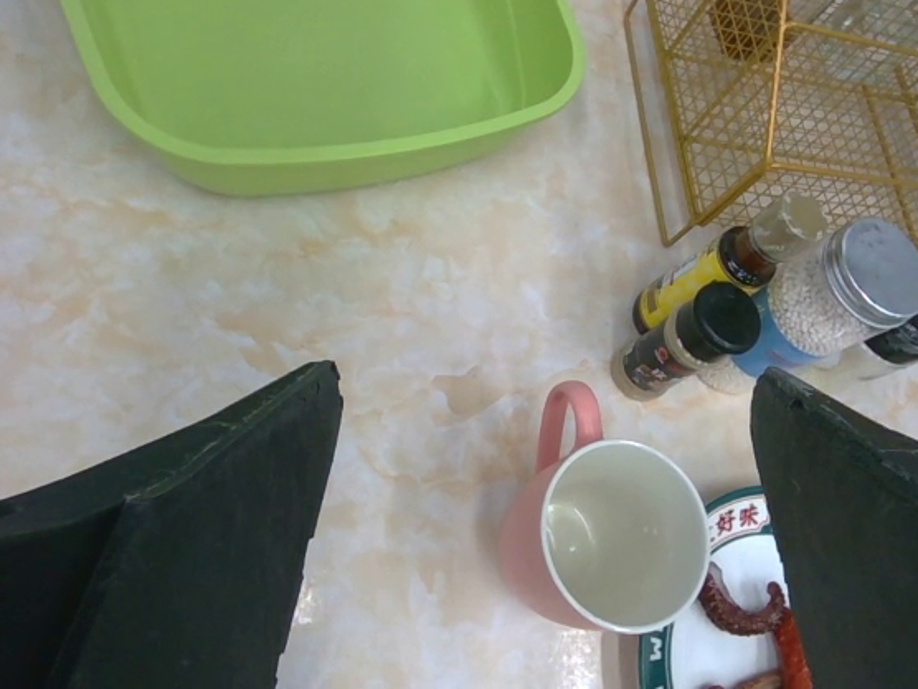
* **lateral correction for the mug at column 601, row 544:** Right: 3.4 cm
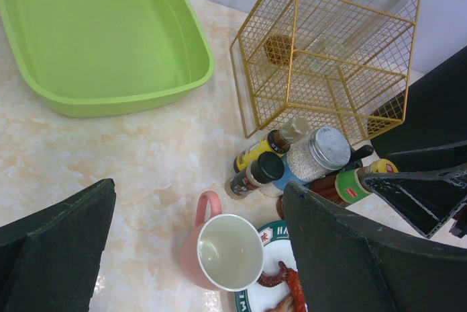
* **lateral correction for the mug at column 221, row 261:** Right: 3.4 cm
